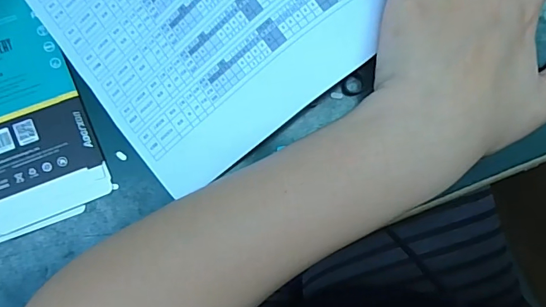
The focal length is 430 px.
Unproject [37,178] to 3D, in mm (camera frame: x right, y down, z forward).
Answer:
(-147, 16, 253)

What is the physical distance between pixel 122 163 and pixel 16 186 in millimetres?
66

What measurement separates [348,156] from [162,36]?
131 mm

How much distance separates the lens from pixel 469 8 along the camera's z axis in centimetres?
22.4

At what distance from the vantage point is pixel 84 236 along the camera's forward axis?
265 millimetres

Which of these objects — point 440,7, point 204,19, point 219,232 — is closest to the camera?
point 219,232

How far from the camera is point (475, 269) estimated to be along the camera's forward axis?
1.414ft

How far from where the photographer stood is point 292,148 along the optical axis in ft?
0.724

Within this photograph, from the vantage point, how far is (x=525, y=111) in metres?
0.235

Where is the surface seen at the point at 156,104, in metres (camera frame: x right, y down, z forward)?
(-0.071, -0.029, 0.255)

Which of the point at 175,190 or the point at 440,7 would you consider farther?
the point at 175,190

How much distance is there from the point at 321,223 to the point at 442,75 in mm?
88

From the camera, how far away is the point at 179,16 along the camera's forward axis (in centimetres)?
25.0

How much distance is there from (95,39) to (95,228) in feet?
0.392

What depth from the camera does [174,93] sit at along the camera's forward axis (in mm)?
252

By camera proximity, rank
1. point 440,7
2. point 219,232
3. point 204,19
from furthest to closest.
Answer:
1. point 204,19
2. point 440,7
3. point 219,232

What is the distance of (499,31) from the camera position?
225 mm

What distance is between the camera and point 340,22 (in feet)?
0.775

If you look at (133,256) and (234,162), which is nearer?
(133,256)

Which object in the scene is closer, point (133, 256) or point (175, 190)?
point (133, 256)

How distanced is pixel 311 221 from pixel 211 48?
0.114 m

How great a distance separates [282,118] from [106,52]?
11.8 cm

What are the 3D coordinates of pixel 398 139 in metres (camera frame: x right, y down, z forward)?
(0.056, -0.006, 0.206)
